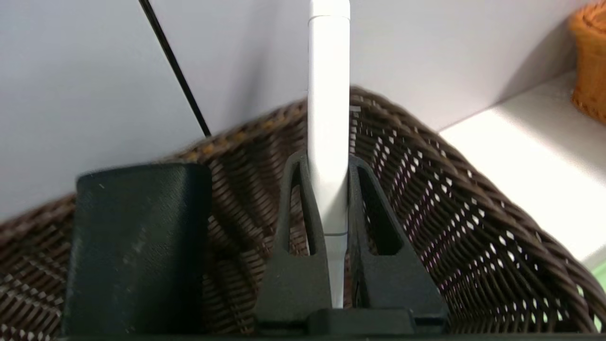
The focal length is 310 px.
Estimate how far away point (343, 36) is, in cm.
14.3
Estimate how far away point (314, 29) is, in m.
0.143
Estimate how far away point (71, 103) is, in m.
0.148
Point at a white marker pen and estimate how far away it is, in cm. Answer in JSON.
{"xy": [328, 118], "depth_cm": 14.5}
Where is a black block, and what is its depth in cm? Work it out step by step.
Location: (137, 246)
Edge pixels: (72, 245), (203, 255)
Size in the image = sqrt((203 - 72)**2 + (255 - 245)**2) = 131 px
True size ~ 6.4 cm
Depth = focal length * true size / size in the image = 310 * 6.4 / 131 = 15.1 cm
